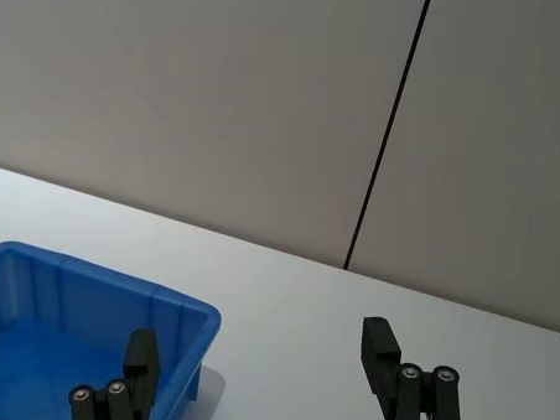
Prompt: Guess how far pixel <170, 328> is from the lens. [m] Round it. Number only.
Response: 0.34

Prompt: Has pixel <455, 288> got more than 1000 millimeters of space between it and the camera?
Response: No.

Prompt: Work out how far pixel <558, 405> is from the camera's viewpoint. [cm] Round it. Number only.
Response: 42

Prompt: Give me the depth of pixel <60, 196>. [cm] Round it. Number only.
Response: 54

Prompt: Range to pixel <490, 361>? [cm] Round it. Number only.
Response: 45

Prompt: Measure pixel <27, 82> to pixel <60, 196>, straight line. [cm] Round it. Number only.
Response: 13

